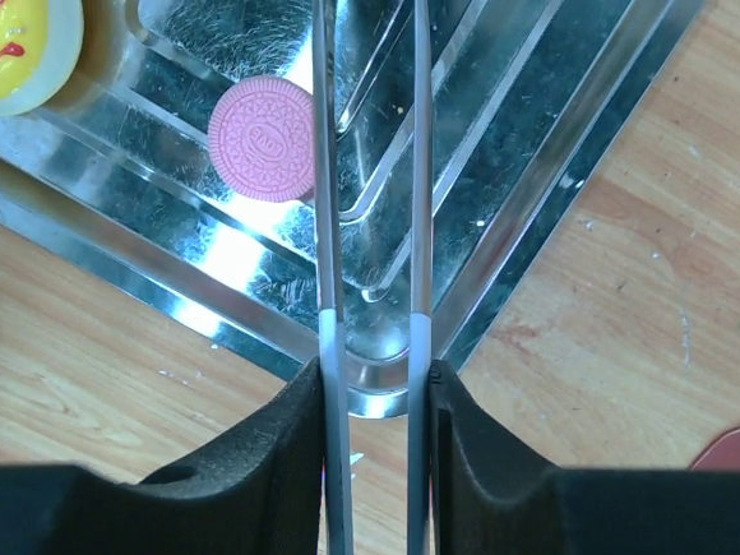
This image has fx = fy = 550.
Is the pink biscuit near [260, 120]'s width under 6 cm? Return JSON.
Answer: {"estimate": true}
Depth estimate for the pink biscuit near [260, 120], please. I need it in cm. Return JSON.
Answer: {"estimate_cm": 20}
